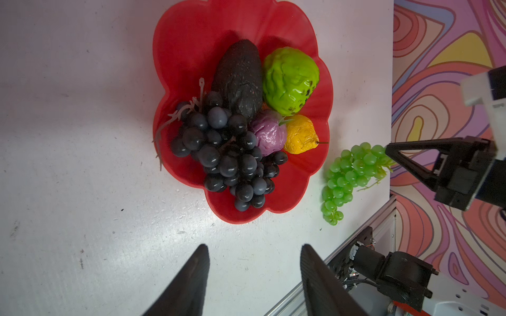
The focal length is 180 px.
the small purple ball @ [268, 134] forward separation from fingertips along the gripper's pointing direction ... 136 mm
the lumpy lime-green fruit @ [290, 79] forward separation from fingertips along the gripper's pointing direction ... 156 mm
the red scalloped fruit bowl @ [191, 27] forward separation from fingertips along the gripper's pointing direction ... 133 mm
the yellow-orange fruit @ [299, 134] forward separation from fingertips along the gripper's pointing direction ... 164 mm
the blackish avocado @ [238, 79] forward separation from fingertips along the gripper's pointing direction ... 131 mm
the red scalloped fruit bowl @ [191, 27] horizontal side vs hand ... left
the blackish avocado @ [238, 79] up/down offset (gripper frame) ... 72 mm up
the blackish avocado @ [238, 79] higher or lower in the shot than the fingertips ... higher
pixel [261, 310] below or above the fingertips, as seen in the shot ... below
